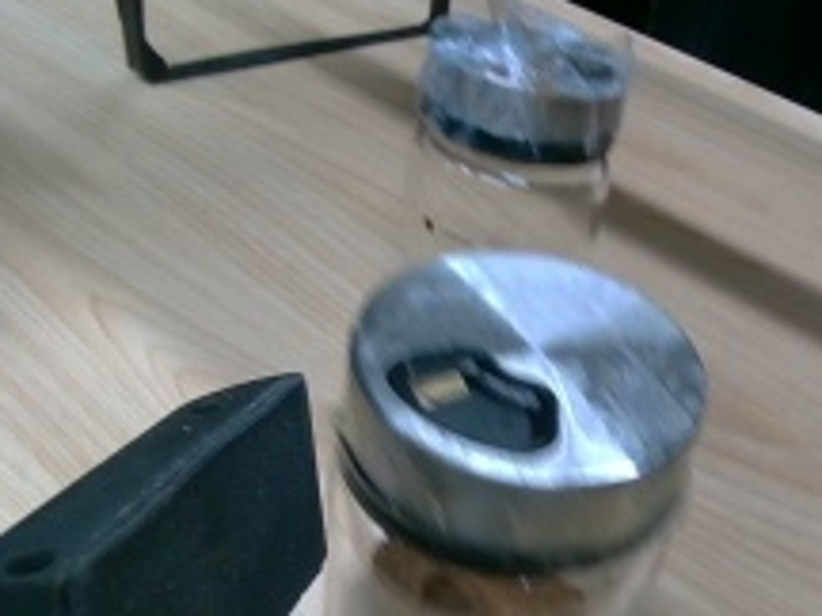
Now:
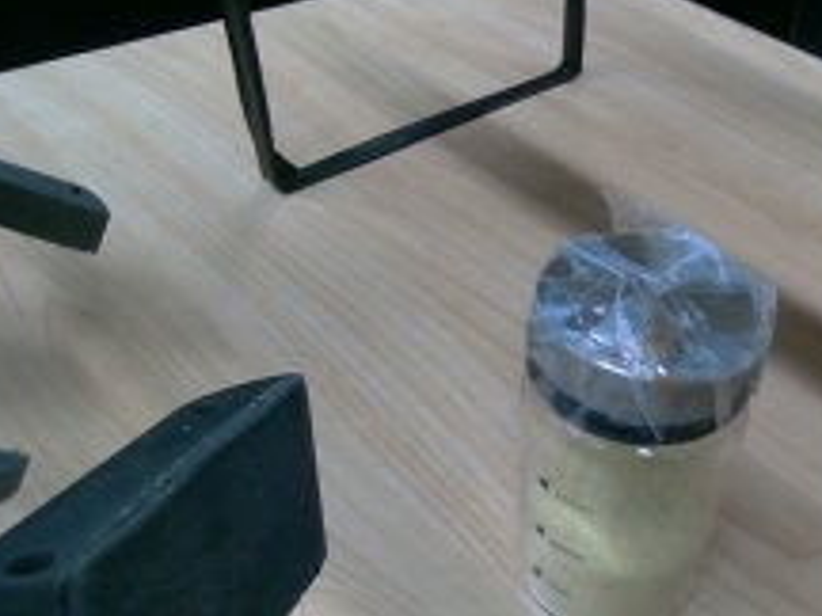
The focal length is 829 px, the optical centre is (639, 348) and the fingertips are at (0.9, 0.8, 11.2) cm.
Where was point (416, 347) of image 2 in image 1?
[290, 205]
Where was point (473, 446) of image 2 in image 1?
[348, 276]
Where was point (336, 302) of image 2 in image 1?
[207, 166]
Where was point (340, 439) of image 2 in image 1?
[213, 262]
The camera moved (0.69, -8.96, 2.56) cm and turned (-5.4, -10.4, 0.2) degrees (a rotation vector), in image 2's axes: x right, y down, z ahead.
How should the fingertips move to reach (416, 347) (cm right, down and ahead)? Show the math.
In image 1: (290, 205)
Lens distortion: small
Corrected for the turn = (290, 205) rotated by (5.4, 10.4, -0.2) degrees = (451, 134)
Disparity in y = 134 − 347 = -213 px
Pixels from centre = 134 − 348 = -214 px
Depth = (focal length × move down − pixels from centre × move ahead) ÷ disparity = (829 × (-8.96) − (-214) × 2.56) ÷ (-213) = (-7427.84 − (-547.84)) ÷ (-213) = -6880 ÷ (-213) = 32.3 cm
Right of the camera = (x − centre x) × depth ÷ focal length = (416 − 639) × 32.3 ÷ 829 = -8.7 cm
Down from the camera = (y − centre y) × depth ÷ focal length = (347 − 348) × 32.3 ÷ 829 = 0.0 cm
Offset = (right, down, depth) − fingertips = (-8.7, 0.0, 32.3) − (0.9, 0.8, 11.2) = (-9.6, -0.8, 21.1) cm
Between the fingers? no
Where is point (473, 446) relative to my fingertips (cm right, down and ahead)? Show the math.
In image 1: (348, 276)
Lens distortion: small
Corrected for the turn = (348, 276) rotated by (5.4, 10.4, -0.2) degrees = (506, 202)
Disparity in y = 202 − 446 = -244 px
Pixels from centre = 202 − 348 = -146 px
Depth = (focal length × move down − pixels from centre × move ahead) ÷ disparity = (829 × (-8.96) − (-146) × 2.56) ÷ (-244) = (-7427.84 − (-373.76)) ÷ (-244) = -7054.08 ÷ (-244) = 28.9 cm
Right of the camera = (x − centre x) × depth ÷ focal length = (473 − 639) × 28.9 ÷ 829 = -5.8 cm
Down from the camera = (y − centre y) × depth ÷ focal length = (446 − 348) × 28.9 ÷ 829 = 3.4 cm
Offset = (right, down, depth) − fingertips = (-5.8, 3.4, 28.9) − (0.9, 0.8, 11.2) = (-6.7, 2.6, 17.7) cm
Between the fingers? no
